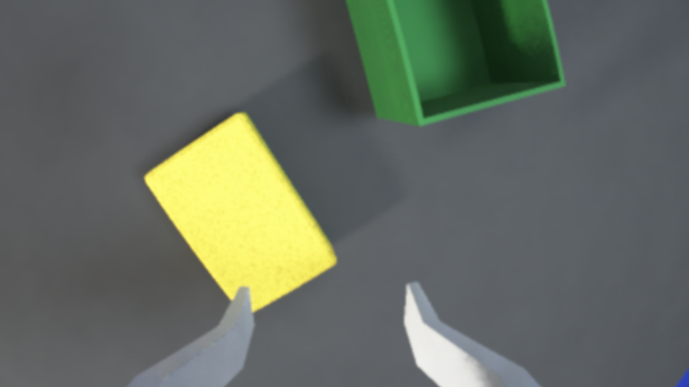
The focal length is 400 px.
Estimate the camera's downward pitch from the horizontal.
74°
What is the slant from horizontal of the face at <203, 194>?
0°
